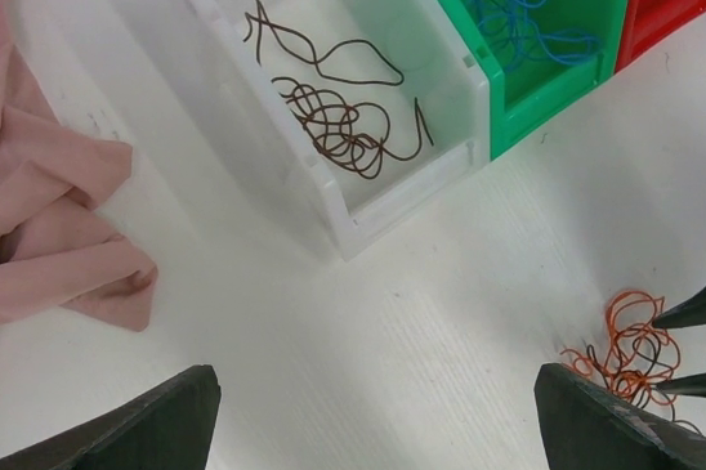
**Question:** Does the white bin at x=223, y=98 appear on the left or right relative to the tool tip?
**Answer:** left

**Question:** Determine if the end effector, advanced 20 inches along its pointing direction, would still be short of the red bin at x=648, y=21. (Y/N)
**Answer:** N

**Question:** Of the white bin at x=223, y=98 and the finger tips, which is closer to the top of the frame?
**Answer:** the white bin at x=223, y=98

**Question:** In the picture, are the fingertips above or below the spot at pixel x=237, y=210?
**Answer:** below

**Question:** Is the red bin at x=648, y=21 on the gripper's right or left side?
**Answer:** right

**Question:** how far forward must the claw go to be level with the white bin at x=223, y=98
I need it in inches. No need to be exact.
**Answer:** 10 inches

